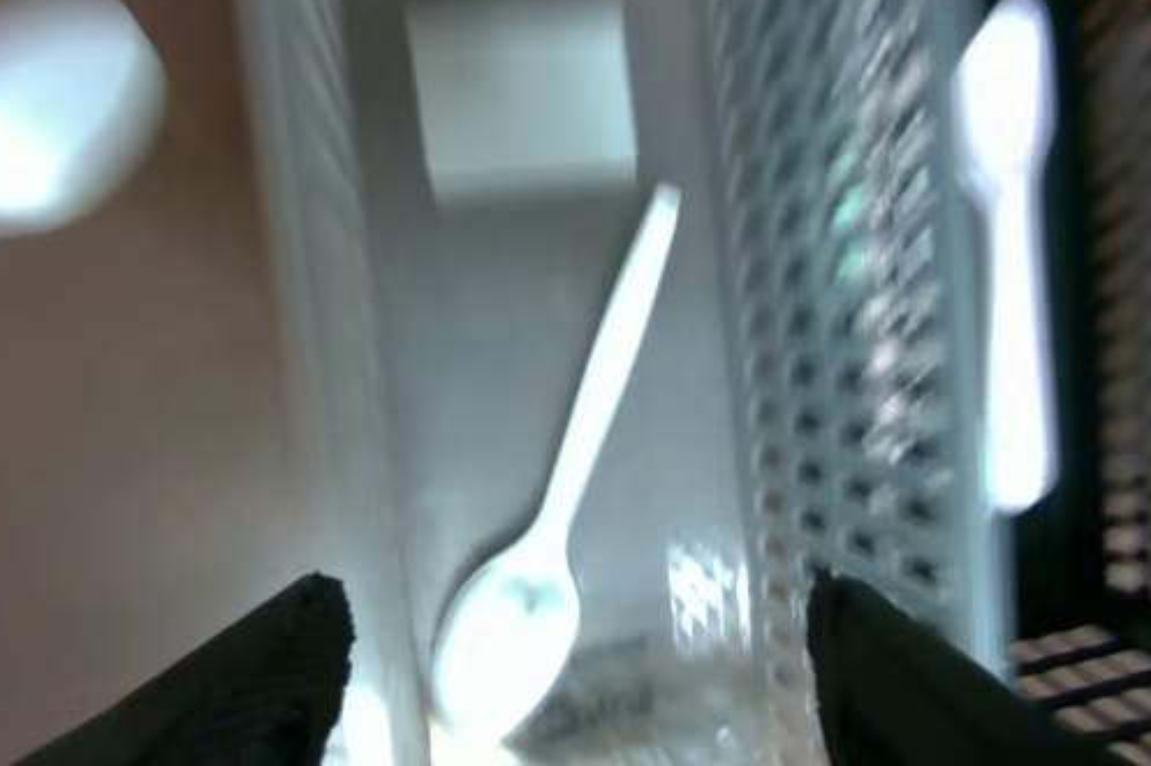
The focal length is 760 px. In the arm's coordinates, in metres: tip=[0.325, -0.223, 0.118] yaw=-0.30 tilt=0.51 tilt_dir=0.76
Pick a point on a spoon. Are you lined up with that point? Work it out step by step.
Spoon: pixel (22, 105)
Spot straight below the gripper: (453, 463)
Gap right in the picture ≈ -0.106 m
Gap up in the picture ≈ 0.092 m
Picture right, in the arm's axes = (cos(yaw), sin(yaw)) = (cos(-0.30), sin(-0.30)) = (0.955, -0.296)
Picture up, in the arm's axes = (-sin(yaw), cos(yaw)) = (0.296, 0.955)
Move = gap right * picture right + gap up * picture up = -0.106 * (0.955, -0.296) + 0.092 * (0.296, 0.955) = (-0.074, 0.119) m
Target = tip + move = (0.325, -0.223) + (-0.074, 0.119) = (0.251, -0.104) m
Distance to move = sqrt((-0.074)^2 + 0.119^2) = 0.140 m
Lined up (within 0.02 m)? 0.140 >= 0.02, so no
